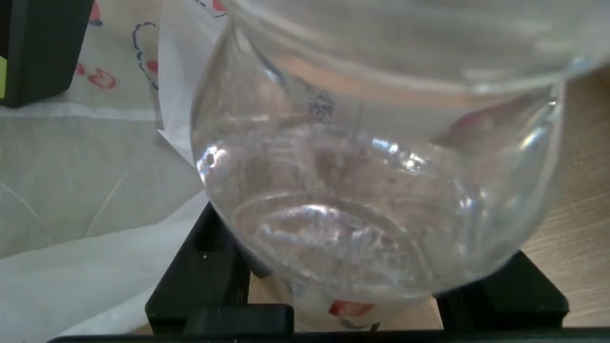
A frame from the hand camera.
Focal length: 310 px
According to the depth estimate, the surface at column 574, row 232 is 224 millimeters from the camera.
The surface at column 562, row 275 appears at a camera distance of 226 millimeters.
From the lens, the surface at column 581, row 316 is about 217 millimeters away.
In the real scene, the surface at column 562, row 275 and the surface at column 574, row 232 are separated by 33 millimeters, point to point.
